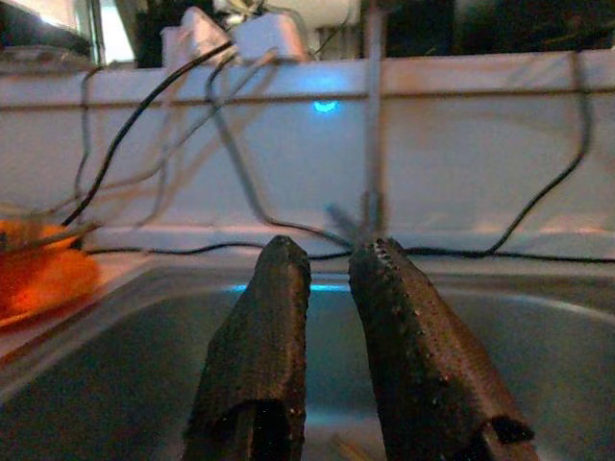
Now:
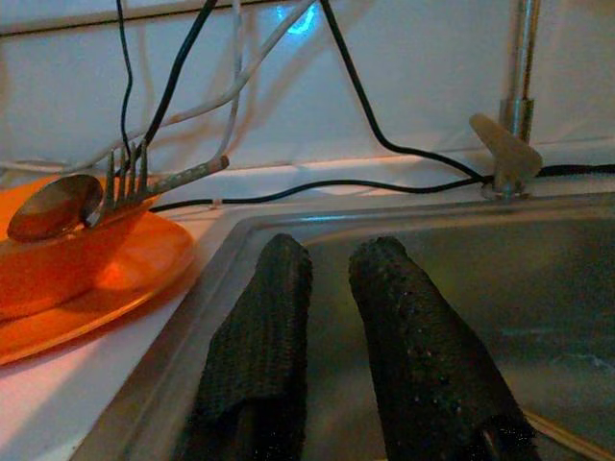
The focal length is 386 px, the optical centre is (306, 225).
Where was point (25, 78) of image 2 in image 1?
[13, 142]
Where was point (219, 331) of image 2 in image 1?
on the gripper
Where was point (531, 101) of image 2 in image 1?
[383, 195]
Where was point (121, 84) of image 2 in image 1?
[81, 153]
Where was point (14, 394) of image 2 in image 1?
out of view
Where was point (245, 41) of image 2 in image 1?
[175, 131]
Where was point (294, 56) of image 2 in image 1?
[212, 144]
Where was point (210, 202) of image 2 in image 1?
[139, 250]
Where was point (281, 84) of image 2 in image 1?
[201, 163]
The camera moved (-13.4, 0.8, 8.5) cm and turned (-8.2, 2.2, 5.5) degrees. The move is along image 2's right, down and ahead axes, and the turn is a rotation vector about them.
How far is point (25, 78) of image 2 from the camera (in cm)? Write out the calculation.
Same point in image 1: (13, 142)
Lens distortion: small
Corrected for the turn = (13, 142) rotated by (8.2, -2.2, -5.5) degrees = (-33, 110)
Shift in x = -33 - 25 = -58 px
Pixels from centre = -33 - 306 = -339 px
Depth = (focal length * move right - pixels from centre * move ahead) / shift = (386 * (-13.4) - (-339) * 8.5) / (-58) = (-5172.4 - (-2881.5)) / (-58) = -2290.9 / (-58) = 39.5 cm
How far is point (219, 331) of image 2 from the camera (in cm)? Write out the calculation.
Same point in image 1: it moves with the camera, so can't triangulate
Depth by eye ~ 7.0 cm
